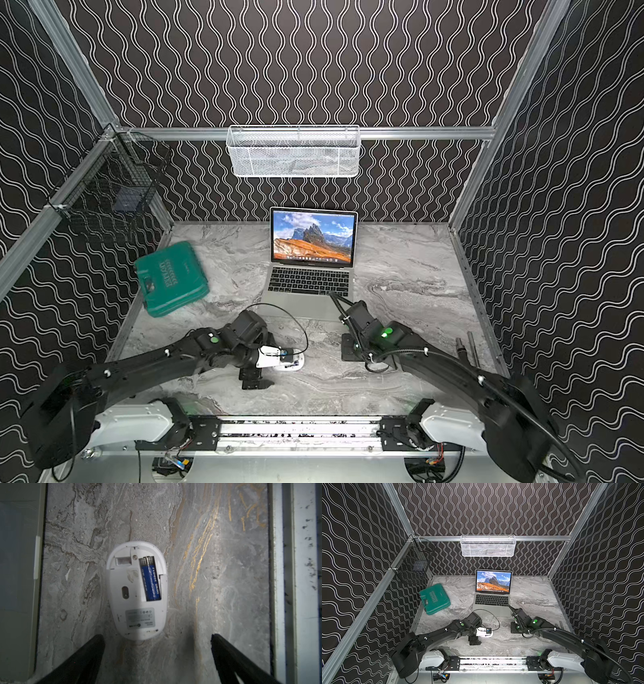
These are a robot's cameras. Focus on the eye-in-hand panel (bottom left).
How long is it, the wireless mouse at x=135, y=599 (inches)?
3.7 in

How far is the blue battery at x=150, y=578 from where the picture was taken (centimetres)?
10.9 cm

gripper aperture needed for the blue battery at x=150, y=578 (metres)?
0.014 m

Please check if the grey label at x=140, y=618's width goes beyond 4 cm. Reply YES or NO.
NO

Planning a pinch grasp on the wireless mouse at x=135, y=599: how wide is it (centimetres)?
5.8 cm

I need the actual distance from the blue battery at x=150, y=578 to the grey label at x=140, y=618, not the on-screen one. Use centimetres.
3.9 cm

